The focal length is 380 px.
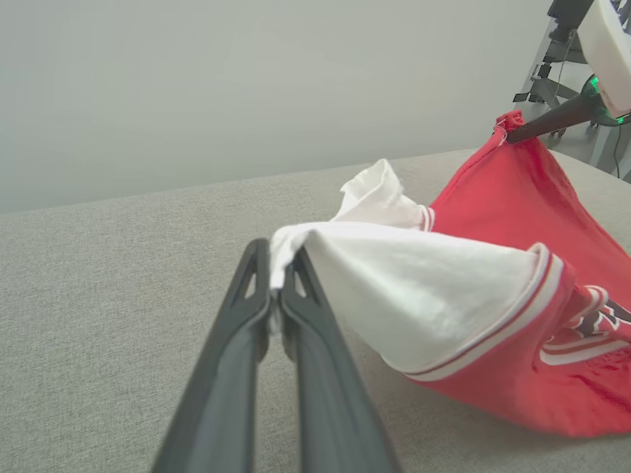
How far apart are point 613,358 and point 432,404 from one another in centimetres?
13.6

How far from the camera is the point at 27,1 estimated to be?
431 mm

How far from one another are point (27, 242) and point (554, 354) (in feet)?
1.526

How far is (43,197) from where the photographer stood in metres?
0.592

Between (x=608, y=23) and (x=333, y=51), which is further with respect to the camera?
(x=333, y=51)

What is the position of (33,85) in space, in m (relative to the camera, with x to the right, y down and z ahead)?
(-0.423, -0.229, 0.490)

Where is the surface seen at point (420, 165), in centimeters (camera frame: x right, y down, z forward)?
(15.4, -10.7, 58.0)

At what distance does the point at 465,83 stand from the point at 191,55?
568mm

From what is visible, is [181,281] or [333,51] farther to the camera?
[333,51]

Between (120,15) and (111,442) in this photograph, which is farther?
(120,15)

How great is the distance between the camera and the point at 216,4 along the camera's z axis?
1.753ft

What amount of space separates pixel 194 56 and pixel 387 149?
45.0 cm

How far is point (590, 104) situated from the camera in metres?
0.320

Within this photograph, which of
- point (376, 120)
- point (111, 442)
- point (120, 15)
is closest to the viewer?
point (111, 442)

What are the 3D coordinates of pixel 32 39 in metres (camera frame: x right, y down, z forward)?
(-0.400, -0.282, 0.457)

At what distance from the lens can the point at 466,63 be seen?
78.8 cm

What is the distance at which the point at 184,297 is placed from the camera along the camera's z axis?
0.991ft

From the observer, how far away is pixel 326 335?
2.88 inches

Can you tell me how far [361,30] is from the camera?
25.70 inches

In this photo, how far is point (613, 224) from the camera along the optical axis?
19.74 inches

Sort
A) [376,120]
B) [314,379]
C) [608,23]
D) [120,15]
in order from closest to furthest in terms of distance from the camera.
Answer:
1. [314,379]
2. [608,23]
3. [120,15]
4. [376,120]

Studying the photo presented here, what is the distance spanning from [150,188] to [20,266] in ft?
1.257

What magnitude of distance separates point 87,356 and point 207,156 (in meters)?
0.493
